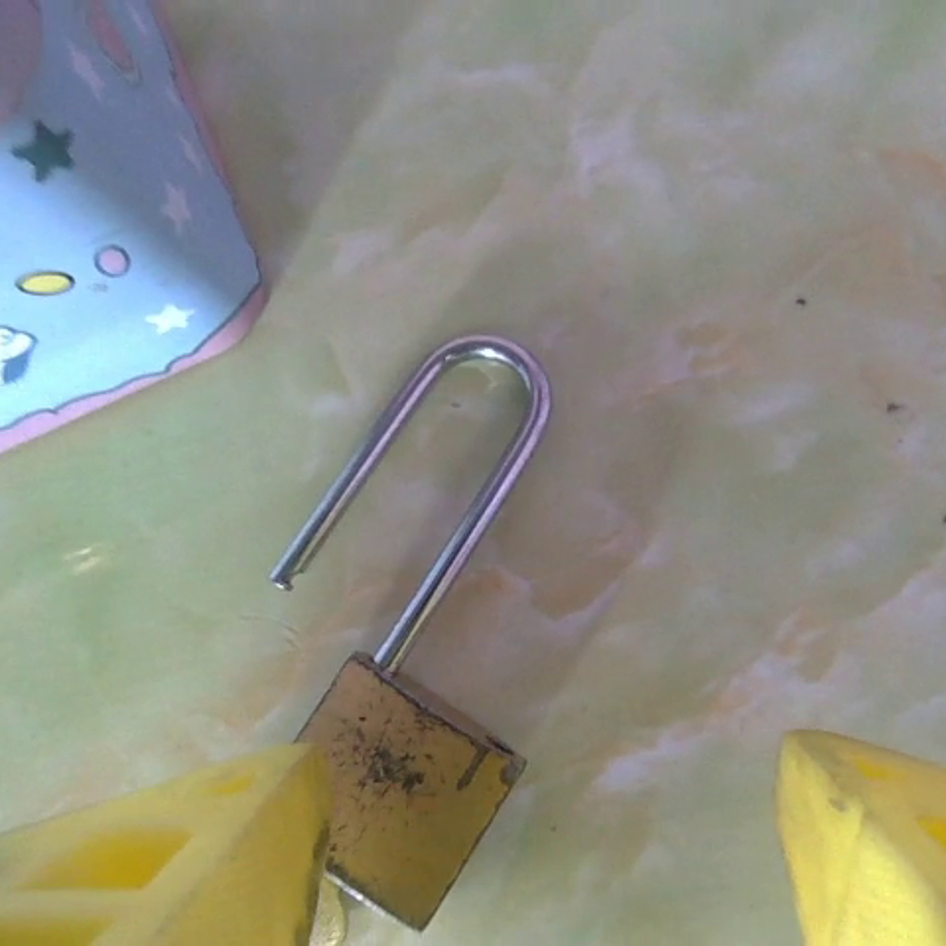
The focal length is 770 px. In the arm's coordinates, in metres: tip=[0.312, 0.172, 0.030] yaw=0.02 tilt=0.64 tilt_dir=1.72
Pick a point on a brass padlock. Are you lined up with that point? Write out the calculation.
Brass padlock: at (424, 777)
Spot straight below the gripper: (567, 745)
Gap right in the image ≈ -0.020 m
Gap up in the image ≈ -0.004 m
Image right, in the arm's axes = (cos(yaw), sin(yaw)) = (cos(0.02), sin(0.02)) = (1.000, 0.020)
Image up, in the arm's axes = (-sin(yaw), cos(yaw)) = (-0.020, 1.000)
Move = gap right × image right + gap up × image up = -0.020 × (1.000, 0.020) + (-0.004) × (-0.020, 1.000) = (-0.020, -0.004) m
Goal = tip + move = (0.312, 0.172) + (-0.020, -0.004) = (0.292, 0.168) m
Distance to move = √((-0.020)² + (-0.004)²) = 0.02040 m
Lined up (within 0.02 m)? 0.02040 ≥ 0.02, so no
